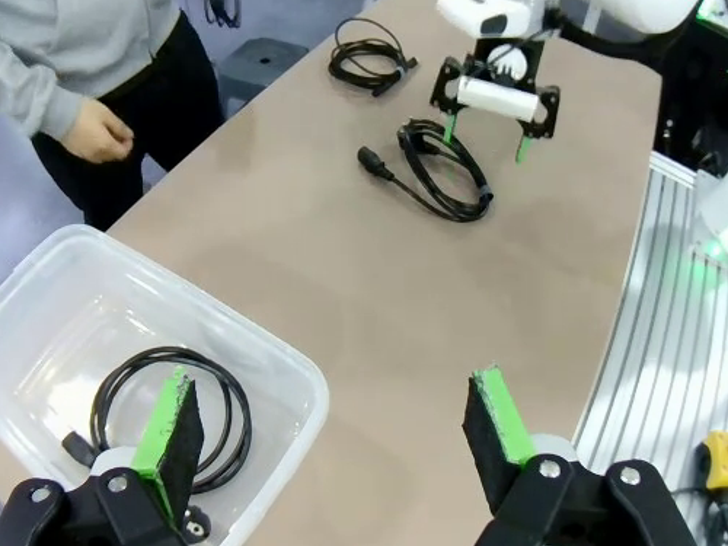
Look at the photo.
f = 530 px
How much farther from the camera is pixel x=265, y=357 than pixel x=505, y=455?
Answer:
About 33 cm.
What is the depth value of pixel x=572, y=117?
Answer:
The depth is 80 cm.
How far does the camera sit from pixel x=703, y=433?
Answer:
Maybe 65 cm.
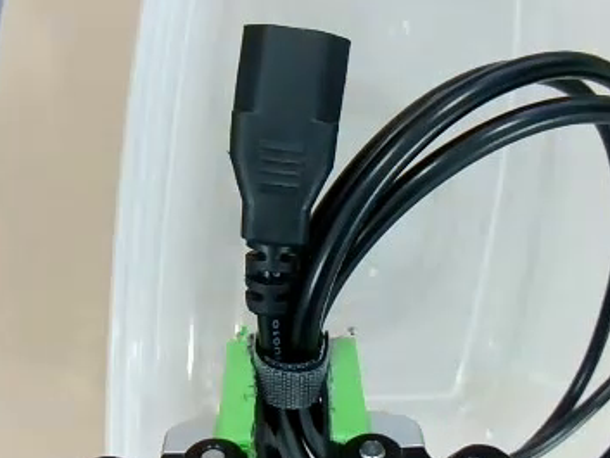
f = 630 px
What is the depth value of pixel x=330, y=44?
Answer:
The depth is 12 cm.
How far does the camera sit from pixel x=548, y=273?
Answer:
Maybe 32 cm.
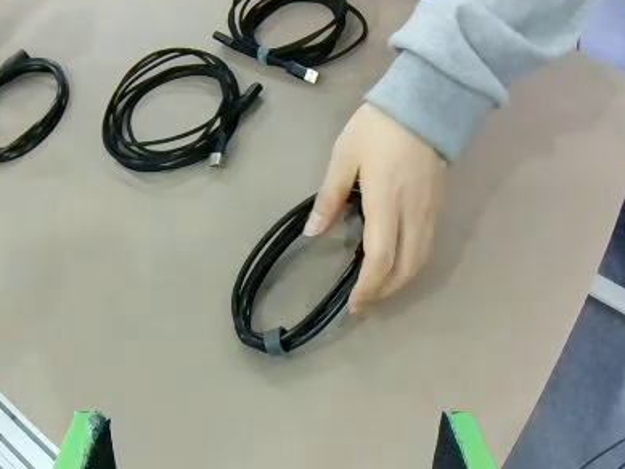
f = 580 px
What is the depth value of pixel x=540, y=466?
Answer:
The depth is 114 cm.
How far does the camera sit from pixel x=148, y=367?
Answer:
Maybe 46 cm.
